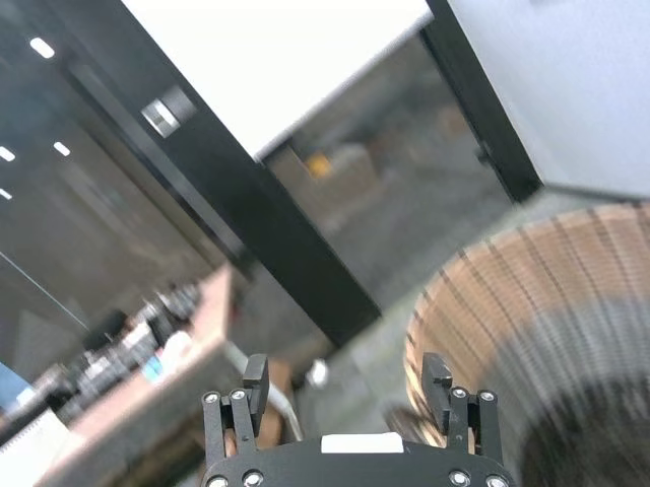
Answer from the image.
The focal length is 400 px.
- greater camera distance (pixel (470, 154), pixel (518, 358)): Pixel (470, 154)
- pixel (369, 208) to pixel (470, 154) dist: 0.57 m
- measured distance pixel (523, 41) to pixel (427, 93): 0.44 m
